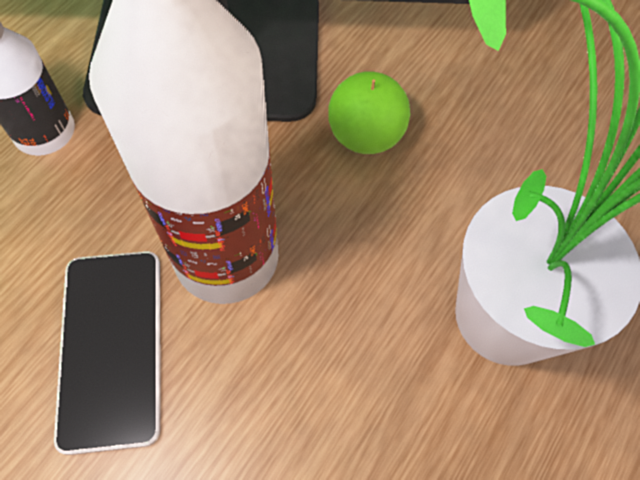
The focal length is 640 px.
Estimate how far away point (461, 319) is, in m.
0.489
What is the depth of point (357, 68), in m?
0.629
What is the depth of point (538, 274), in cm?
42.0
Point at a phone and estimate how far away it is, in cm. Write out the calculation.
Position in the image: (109, 354)
Edges: (107, 255), (107, 450)
Size in the image = 450 - 255 = 195 px
Real size: about 15.5 cm
Distance from the camera = focal length * real size / size in the image = 640 * 15.5 / 195 = 50.9 cm
